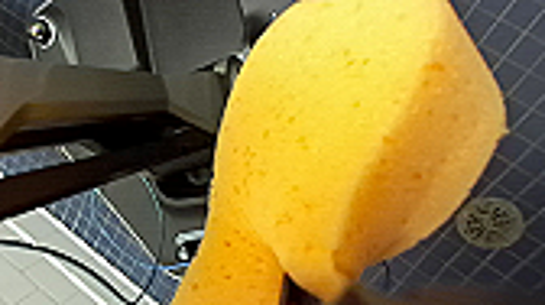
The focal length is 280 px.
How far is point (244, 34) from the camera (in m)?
0.388
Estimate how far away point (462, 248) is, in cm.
66.7
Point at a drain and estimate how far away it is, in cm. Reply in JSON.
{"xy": [488, 222], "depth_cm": 64.1}
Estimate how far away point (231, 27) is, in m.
0.424
